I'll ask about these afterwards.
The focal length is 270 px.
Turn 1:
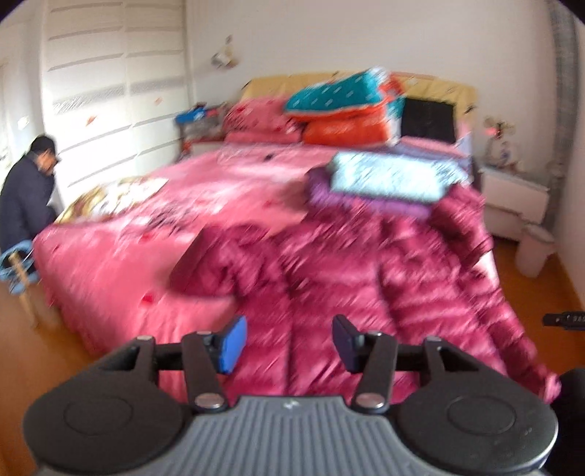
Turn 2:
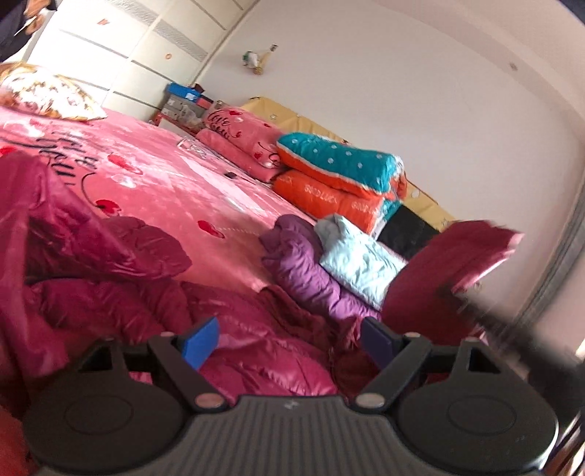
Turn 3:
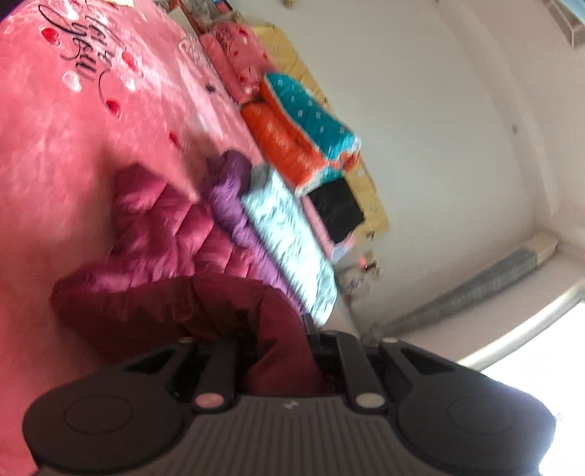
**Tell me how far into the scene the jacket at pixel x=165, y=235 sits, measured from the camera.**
It's roughly 29.8 centimeters from the lens.

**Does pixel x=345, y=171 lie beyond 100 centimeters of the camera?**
Yes

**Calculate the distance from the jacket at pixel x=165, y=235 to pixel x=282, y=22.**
Roughly 230.3 centimeters.

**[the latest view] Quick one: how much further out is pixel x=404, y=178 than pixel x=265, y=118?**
Depth difference is 49.2 centimeters.

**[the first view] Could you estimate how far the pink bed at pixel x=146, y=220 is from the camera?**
Looks like 78.7 centimeters.

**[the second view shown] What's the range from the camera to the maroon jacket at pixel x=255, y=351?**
22.7 centimeters or so.

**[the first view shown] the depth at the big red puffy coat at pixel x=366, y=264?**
Approximately 49.1 centimeters.

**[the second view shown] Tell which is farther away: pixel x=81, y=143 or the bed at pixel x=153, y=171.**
The bed at pixel x=153, y=171 is farther.

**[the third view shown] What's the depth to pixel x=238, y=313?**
I'd say 11.0 centimeters.

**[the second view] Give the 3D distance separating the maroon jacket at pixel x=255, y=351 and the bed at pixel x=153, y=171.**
Looks like 48.2 centimeters.

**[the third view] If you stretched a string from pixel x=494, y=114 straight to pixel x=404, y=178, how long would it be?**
roughly 108.6 centimeters

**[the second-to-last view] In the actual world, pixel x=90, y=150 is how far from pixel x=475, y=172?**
203.6 centimeters or so.

